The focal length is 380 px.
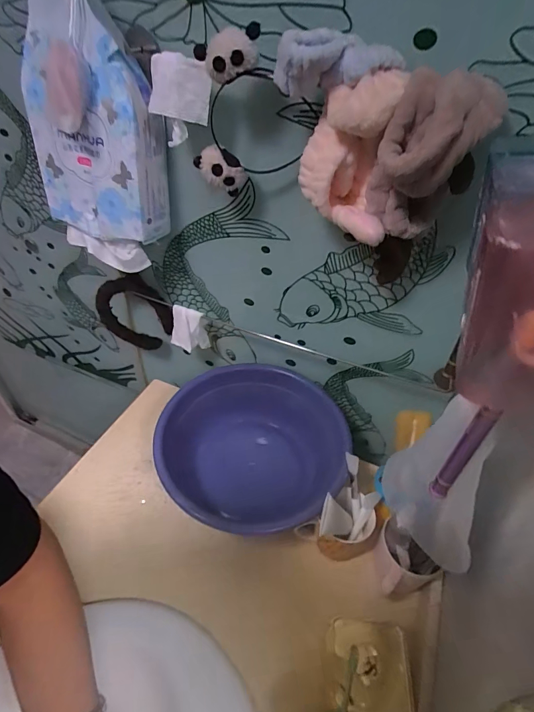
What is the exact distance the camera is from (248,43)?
414 mm

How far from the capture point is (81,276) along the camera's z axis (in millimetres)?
905

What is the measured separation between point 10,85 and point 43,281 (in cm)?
44.4

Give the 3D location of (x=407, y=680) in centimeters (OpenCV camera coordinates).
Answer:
(15.9, 36.7, 45.3)

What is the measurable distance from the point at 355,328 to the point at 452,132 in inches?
13.31

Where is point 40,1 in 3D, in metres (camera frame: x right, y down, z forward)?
(-0.319, -0.500, 0.519)

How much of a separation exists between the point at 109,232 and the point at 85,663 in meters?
0.553

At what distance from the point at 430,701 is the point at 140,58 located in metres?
0.907

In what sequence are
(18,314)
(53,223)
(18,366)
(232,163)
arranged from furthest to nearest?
(18,366) > (18,314) > (53,223) > (232,163)

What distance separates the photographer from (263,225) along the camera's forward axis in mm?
586

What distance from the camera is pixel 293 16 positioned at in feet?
1.386

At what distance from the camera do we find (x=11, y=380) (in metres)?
1.465

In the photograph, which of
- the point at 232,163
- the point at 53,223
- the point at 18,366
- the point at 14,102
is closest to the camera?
the point at 232,163

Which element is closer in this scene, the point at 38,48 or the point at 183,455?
the point at 38,48

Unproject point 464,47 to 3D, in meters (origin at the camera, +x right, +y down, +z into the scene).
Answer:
(0.308, -0.482, 0.585)

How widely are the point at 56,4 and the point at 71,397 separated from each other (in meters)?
1.300

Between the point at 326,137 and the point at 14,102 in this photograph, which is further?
the point at 14,102

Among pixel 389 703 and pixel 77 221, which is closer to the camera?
pixel 389 703

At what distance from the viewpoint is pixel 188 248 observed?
0.679 metres

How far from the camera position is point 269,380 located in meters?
0.768

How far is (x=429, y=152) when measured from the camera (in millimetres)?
347

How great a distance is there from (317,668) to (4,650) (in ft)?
1.261

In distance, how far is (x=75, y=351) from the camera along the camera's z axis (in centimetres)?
112.5
